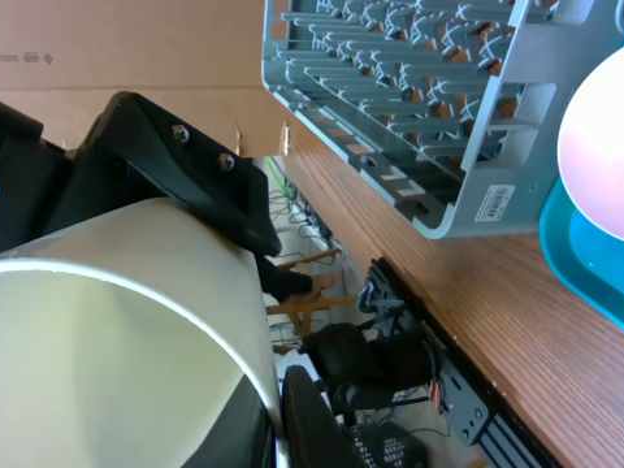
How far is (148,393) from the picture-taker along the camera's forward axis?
0.124 m

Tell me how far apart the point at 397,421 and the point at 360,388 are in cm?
178.4

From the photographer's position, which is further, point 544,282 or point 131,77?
point 131,77

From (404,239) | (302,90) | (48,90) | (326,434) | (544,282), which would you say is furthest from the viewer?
(48,90)

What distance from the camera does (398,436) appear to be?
1.992m

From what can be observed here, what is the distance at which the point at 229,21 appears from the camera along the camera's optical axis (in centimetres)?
78.2

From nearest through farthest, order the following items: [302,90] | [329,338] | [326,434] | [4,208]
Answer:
[326,434] → [4,208] → [329,338] → [302,90]

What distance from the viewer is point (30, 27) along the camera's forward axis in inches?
26.39

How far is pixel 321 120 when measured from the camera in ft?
1.817

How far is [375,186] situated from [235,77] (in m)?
0.526

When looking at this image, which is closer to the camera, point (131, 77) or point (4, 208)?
point (4, 208)

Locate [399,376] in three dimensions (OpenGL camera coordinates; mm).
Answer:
(96, -157, -474)

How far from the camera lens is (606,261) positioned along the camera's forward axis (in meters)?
0.329

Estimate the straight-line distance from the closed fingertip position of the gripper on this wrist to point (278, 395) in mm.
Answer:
15

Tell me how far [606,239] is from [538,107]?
4.43 inches

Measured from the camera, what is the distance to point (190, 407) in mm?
127

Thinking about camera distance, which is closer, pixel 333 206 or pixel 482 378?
pixel 482 378

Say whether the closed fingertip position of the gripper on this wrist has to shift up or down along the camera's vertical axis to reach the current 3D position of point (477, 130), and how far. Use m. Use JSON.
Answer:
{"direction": "up", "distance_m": 0.105}

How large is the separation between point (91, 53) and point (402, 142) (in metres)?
0.585

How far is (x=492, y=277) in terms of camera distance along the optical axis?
0.434 metres

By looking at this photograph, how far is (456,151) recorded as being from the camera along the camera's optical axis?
432mm

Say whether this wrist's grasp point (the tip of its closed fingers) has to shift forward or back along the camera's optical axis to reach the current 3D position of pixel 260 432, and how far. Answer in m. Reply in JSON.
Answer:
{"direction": "back", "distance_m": 0.029}

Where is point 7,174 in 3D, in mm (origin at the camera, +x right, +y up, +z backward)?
(-106, 21, -137)

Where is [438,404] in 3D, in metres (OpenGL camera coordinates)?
(0.144, -0.196, -0.495)

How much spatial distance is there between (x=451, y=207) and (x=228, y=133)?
622 millimetres

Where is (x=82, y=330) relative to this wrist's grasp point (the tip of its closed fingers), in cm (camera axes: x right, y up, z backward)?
(-5.8, 0.6, -2.2)

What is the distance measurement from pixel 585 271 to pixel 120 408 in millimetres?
347
